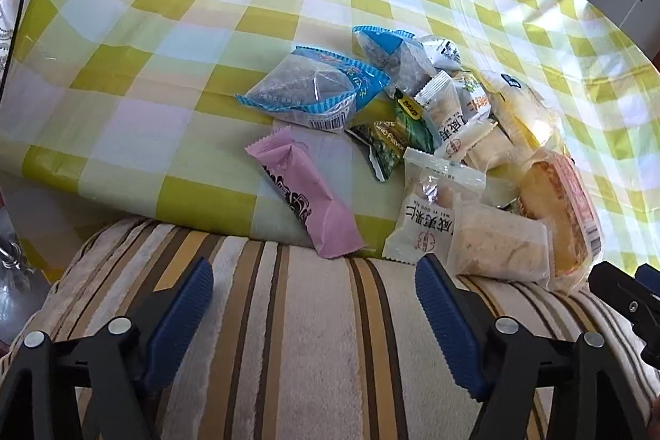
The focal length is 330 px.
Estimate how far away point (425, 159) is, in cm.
21.2
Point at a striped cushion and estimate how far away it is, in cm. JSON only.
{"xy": [313, 392], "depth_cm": 9.1}
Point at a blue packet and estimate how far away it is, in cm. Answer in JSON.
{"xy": [315, 88], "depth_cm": 19.4}
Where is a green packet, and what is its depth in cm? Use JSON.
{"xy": [386, 141], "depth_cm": 21.3}
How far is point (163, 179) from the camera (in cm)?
17.9
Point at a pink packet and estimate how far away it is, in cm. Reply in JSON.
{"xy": [328, 220], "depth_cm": 17.2}
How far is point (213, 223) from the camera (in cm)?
17.6
